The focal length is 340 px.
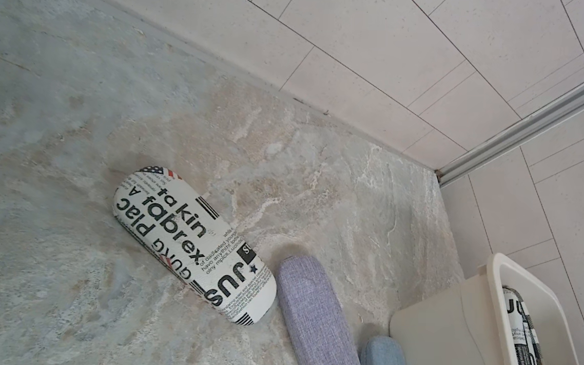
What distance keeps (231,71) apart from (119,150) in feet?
0.604

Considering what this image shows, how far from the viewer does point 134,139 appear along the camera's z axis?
359 mm

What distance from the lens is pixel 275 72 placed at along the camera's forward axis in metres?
0.526

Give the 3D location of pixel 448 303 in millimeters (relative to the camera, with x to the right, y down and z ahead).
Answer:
(189, 136, 374)

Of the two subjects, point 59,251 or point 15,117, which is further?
point 15,117

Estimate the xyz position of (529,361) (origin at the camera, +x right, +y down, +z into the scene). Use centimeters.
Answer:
(26.7, 18.7, 32.3)

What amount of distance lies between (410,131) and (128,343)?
0.554 meters

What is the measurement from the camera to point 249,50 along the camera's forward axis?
49.7 centimetres

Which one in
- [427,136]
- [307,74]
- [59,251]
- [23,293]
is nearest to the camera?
[23,293]

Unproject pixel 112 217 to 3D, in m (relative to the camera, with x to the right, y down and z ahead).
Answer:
(-0.143, 0.030, 0.314)

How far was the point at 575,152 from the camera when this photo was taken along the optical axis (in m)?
0.574

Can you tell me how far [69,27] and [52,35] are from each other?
1.8 centimetres

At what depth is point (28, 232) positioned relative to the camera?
279mm

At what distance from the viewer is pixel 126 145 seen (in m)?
0.353

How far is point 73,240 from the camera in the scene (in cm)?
29.1

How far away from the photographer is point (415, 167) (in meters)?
0.681

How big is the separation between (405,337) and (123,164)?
362mm

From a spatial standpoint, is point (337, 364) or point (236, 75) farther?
point (236, 75)

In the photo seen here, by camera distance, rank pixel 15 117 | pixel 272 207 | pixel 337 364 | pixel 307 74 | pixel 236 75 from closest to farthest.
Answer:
pixel 15 117 < pixel 337 364 < pixel 272 207 < pixel 236 75 < pixel 307 74

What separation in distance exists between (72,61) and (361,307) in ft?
1.243

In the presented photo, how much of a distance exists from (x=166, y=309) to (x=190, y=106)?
0.208 metres

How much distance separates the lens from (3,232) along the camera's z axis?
271 mm
